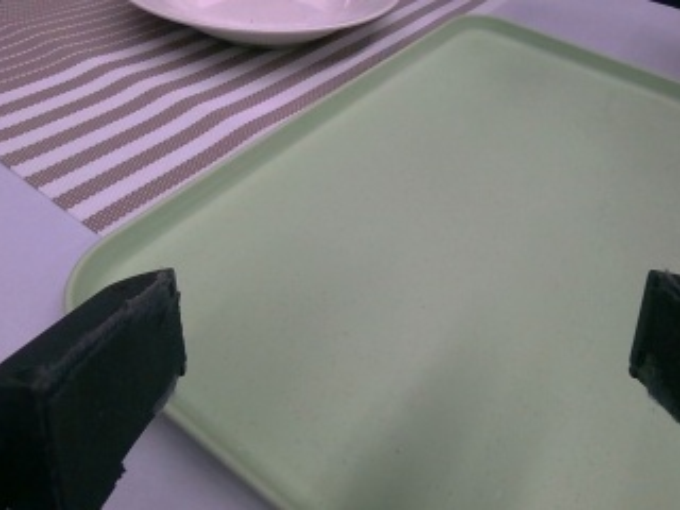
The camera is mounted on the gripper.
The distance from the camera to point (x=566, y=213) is 0.237 meters.
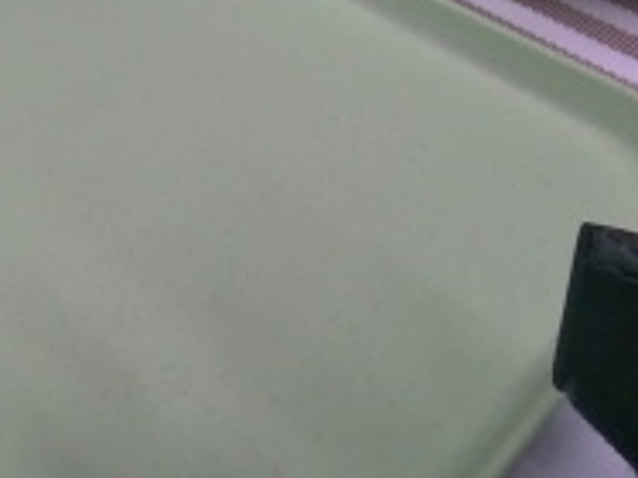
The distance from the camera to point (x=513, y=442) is 0.147 meters.
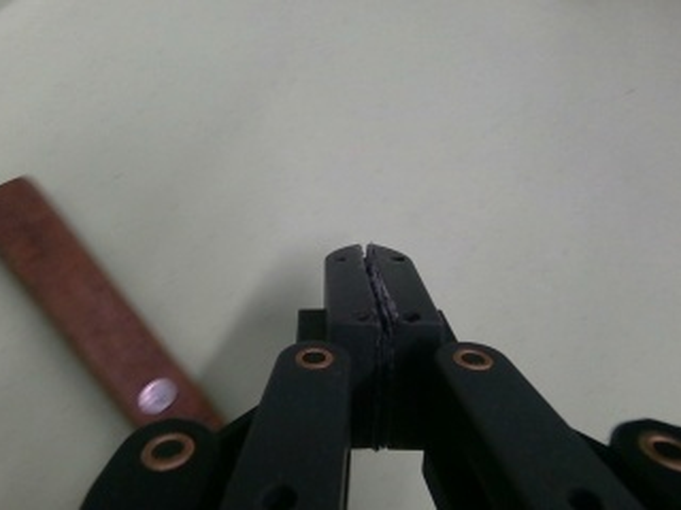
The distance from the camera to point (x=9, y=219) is 0.104 meters.
